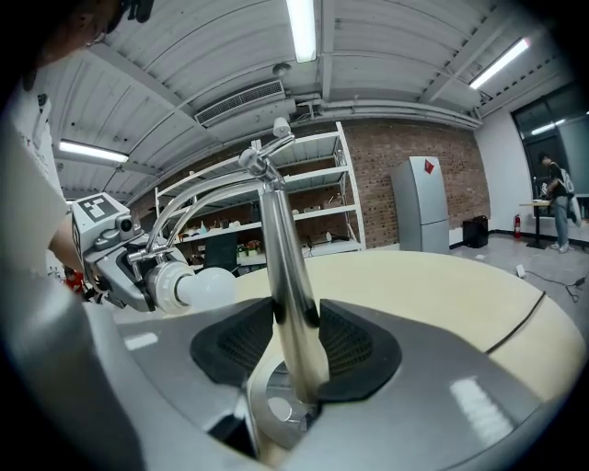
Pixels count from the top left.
Which lies at a shorter distance from the camera: the spot at pixel <207, 212> or the spot at pixel <320, 268>? The spot at pixel <320, 268>
Which lies at a shorter distance from the camera: the spot at pixel <366, 215> or the spot at pixel <402, 170>? The spot at pixel <402, 170>
Which lies at a shorter distance from the camera: the spot at pixel <277, 132> or the spot at pixel <252, 200>? The spot at pixel <277, 132>
How far is it from the spot at pixel <366, 215> over to the spot at pixel <320, 268>? 167 centimeters
i need the depth for the spot at pixel <265, 129> 185 centimeters
Distance between the spot at pixel <252, 200> and the spot at pixel <277, 132> please 104 centimeters
